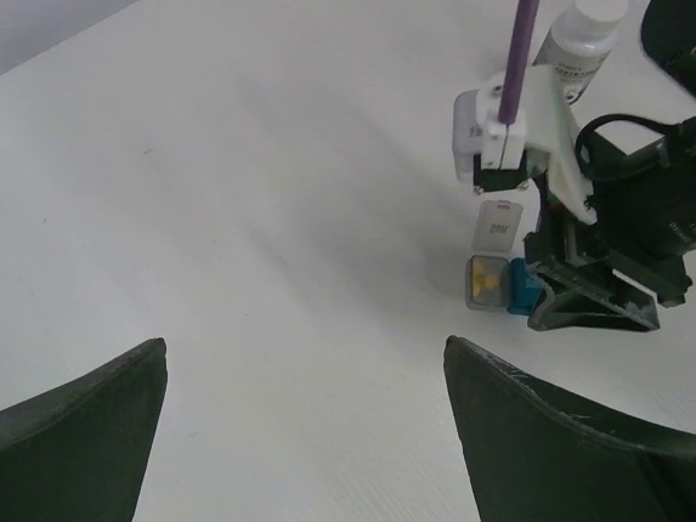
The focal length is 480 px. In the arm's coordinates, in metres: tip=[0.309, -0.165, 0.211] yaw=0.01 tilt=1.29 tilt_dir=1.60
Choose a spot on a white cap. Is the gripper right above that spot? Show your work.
White cap: at (600, 22)
Going straight down, the gripper lands at: (324, 430)
Offset right in the picture ≈ 0.211 m
Offset up in the picture ≈ 0.277 m
Picture right, in the arm's axes = (cos(yaw), sin(yaw)) = (cos(0.01), sin(0.01)) = (1.000, 0.010)
Picture up, in the arm's axes = (-sin(yaw), cos(yaw)) = (-0.010, 1.000)
Move = offset right × picture right + offset up × picture up = 0.211 × (1.000, 0.010) + 0.277 × (-0.010, 1.000) = (0.208, 0.279) m
New position = tip + move = (0.309, -0.165) + (0.208, 0.279) = (0.517, 0.114) m
Length of the move = √(0.208² + 0.279²) = 0.348 m
Lined up (within 0.02 m)? 0.348 ≥ 0.02, so no
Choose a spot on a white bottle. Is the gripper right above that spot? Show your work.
White bottle: at (581, 40)
Going straight down, the gripper lands at: (324, 430)
Offset right in the picture ≈ 0.205 m
Offset up in the picture ≈ 0.279 m
Picture right, in the arm's axes = (cos(yaw), sin(yaw)) = (cos(0.01), sin(0.01)) = (1.000, 0.010)
Picture up, in the arm's axes = (-sin(yaw), cos(yaw)) = (-0.010, 1.000)
Move = offset right × picture right + offset up × picture up = 0.205 × (1.000, 0.010) + 0.279 × (-0.010, 1.000) = (0.202, 0.281) m
New position = tip + move = (0.309, -0.165) + (0.202, 0.281) = (0.511, 0.116) m
Length of the move = √(0.202² + 0.281²) = 0.346 m
Lined up (within 0.02 m)? 0.346 ≥ 0.02, so no
